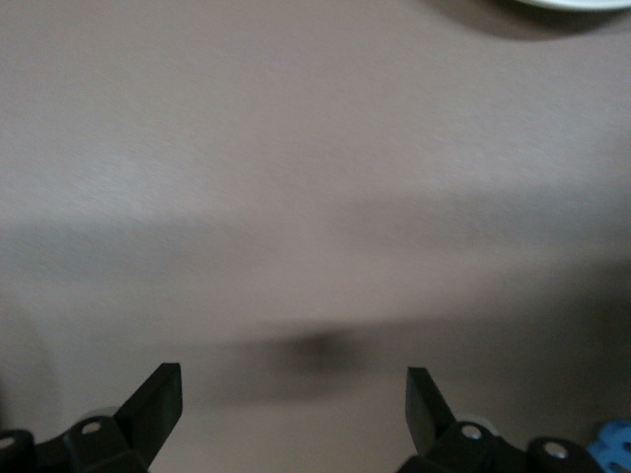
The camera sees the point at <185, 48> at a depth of 20.1 cm.
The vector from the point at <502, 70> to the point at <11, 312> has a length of 30.2 cm.
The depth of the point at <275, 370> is 21.7 cm.
